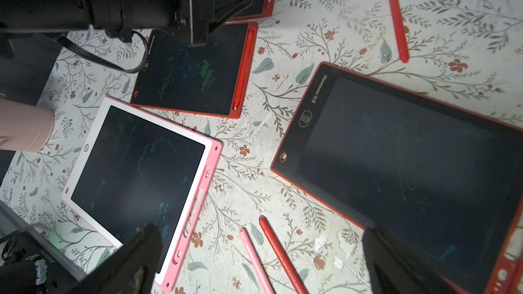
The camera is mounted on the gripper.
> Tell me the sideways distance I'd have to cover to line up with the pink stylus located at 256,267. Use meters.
For the pink stylus located at 256,267: 0.011 m left.
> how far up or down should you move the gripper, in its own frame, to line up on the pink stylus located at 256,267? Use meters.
The TCP, moving up or down in the gripper's frame to center on the pink stylus located at 256,267, needs to go 0.158 m down.
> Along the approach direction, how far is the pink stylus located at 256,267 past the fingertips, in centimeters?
7.8 cm or so.
